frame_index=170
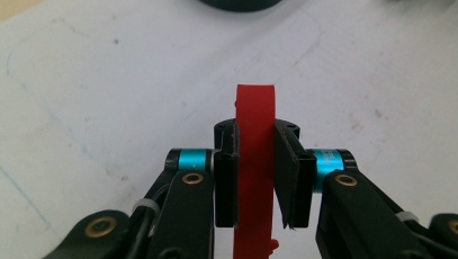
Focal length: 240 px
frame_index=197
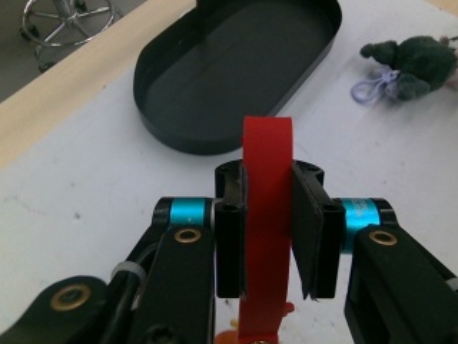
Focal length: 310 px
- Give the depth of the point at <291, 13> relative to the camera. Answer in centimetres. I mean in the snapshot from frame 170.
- About 29.4 centimetres.
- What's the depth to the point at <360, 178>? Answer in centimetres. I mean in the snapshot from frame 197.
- About 31.3 centimetres.
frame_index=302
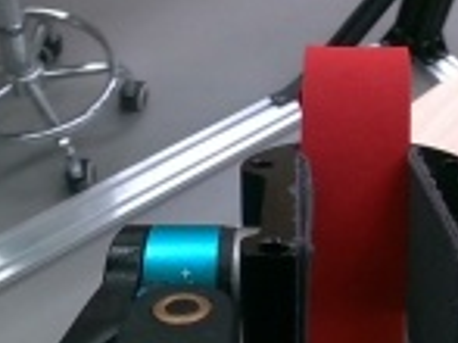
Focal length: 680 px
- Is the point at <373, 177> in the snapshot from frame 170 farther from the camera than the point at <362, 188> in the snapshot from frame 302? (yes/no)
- Yes.
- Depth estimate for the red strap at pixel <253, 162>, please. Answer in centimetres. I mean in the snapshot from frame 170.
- About 10.4 centimetres.
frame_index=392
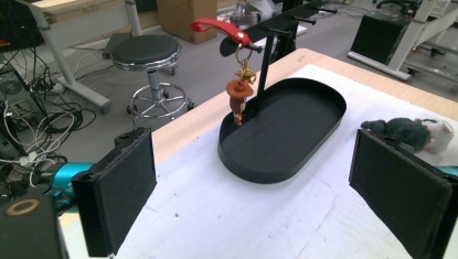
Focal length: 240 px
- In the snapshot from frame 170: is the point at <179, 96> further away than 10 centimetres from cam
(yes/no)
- Yes.
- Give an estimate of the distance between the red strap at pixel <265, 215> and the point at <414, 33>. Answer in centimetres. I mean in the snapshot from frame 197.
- About 43.9 centimetres.
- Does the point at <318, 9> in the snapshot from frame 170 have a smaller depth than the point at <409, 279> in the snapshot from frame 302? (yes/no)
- No.
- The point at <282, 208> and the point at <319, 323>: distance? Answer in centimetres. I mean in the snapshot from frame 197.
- About 19.6 centimetres.
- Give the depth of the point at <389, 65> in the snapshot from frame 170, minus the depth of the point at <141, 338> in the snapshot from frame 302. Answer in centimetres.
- 21.4 centimetres.
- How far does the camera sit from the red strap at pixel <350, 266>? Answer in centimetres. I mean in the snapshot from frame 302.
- About 10.3 centimetres.
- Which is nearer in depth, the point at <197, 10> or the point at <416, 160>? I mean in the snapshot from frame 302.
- The point at <416, 160>.
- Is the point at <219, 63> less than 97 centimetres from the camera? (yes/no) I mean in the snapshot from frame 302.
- No.
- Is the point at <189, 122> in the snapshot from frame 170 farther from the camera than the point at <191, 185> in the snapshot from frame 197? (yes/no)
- No.
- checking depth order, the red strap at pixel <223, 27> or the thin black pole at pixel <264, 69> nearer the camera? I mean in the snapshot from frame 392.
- The red strap.
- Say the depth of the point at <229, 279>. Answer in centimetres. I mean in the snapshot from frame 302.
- About 8.4 centimetres.
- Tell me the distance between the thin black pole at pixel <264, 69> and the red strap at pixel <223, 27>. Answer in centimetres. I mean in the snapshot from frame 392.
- About 13.7 centimetres.
